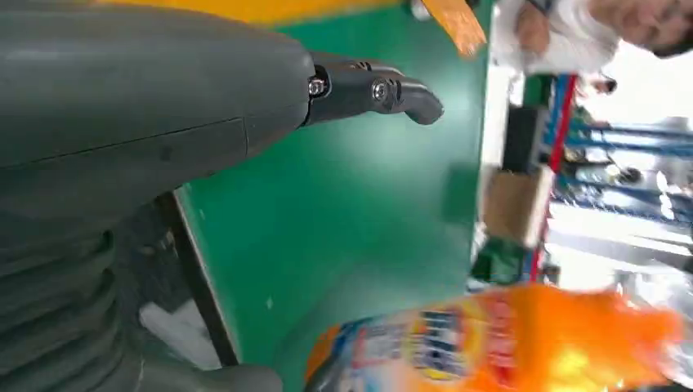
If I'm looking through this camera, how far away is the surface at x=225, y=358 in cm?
35.3 centimetres
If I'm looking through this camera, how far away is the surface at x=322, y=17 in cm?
35.6 centimetres
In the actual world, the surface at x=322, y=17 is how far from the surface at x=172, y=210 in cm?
23.9 centimetres
